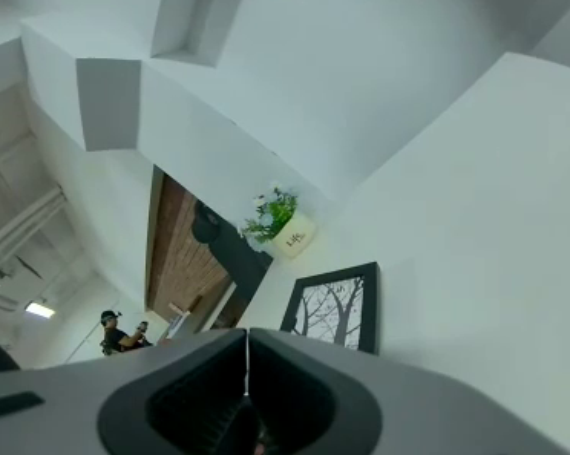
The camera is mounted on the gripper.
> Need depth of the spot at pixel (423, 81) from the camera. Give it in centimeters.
approximately 48.4 centimetres
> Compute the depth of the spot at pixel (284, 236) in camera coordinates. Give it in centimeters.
approximately 57.9 centimetres
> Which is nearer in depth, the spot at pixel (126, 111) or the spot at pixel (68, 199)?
the spot at pixel (126, 111)
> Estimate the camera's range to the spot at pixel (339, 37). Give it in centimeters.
approximately 48.3 centimetres
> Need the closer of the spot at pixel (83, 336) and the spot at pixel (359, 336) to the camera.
the spot at pixel (359, 336)
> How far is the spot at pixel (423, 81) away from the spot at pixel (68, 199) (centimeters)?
approximately 320.2 centimetres
